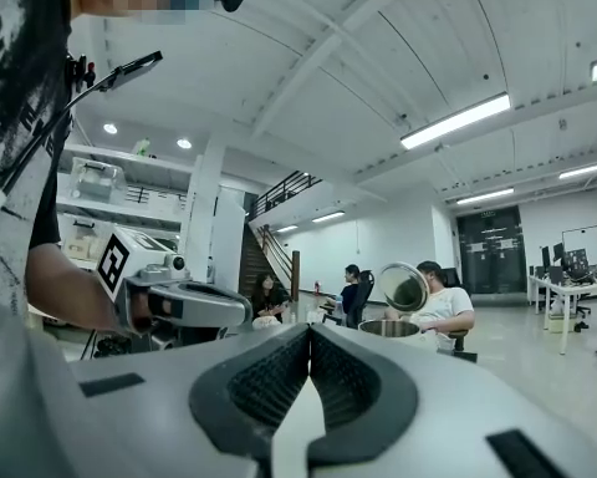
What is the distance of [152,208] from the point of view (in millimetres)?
1392

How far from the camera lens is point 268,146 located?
2.419 metres

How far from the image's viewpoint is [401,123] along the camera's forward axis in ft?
6.323

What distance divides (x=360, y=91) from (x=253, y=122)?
1376 millimetres

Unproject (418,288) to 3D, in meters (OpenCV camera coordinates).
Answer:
(0.255, 0.108, 0.350)

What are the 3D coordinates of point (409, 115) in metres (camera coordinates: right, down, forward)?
(1.305, -1.482, 1.753)

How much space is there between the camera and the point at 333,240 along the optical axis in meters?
5.246

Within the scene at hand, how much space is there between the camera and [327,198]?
14.479 ft

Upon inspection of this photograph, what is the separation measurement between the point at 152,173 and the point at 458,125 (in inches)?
115.09

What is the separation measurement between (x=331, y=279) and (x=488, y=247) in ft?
15.167

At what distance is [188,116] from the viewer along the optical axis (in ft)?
6.115

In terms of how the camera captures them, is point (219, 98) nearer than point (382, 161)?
Yes

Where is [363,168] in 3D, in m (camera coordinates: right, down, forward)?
(1.168, -1.274, 3.128)

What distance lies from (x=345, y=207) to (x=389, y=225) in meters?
1.497

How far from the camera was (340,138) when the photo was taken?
95.21 inches

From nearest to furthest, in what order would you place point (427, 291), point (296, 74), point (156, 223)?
point (427, 291), point (296, 74), point (156, 223)

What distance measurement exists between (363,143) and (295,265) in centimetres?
324.9

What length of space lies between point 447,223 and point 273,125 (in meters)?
4.425

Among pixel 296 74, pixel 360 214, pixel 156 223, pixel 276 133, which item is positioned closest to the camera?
pixel 296 74

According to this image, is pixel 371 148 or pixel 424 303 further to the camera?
pixel 371 148

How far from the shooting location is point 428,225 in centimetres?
319.2

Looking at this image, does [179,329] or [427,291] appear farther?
[427,291]

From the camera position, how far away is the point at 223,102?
185.5 centimetres
